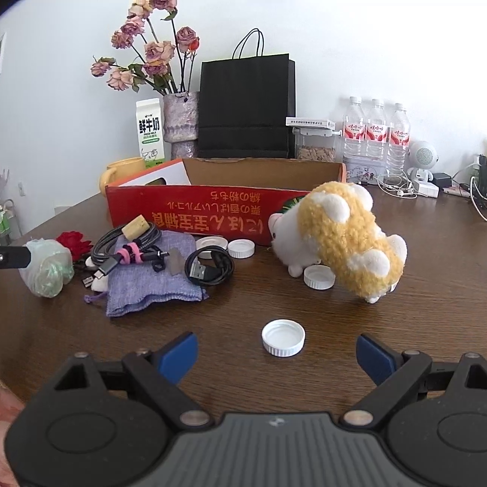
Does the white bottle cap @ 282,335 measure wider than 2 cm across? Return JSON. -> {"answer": true}
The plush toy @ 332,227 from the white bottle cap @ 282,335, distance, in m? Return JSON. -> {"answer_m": 0.086}
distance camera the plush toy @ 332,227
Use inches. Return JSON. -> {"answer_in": 7.8}
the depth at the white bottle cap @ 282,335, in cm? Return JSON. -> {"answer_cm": 19.5}
